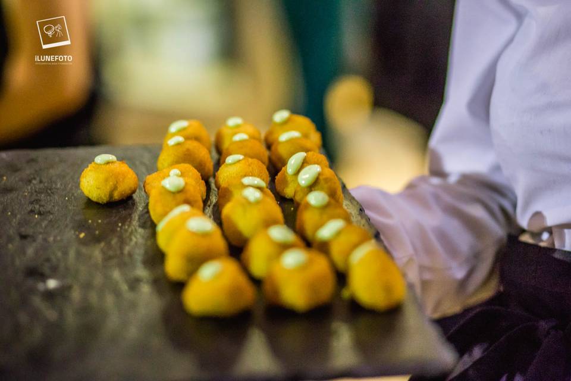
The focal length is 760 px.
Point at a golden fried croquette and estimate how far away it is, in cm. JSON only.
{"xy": [219, 289], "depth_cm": 40.7}
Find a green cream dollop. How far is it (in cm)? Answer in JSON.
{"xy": [173, 215], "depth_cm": 46.8}
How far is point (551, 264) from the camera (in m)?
0.552
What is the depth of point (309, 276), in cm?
41.2
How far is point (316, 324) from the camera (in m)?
0.413
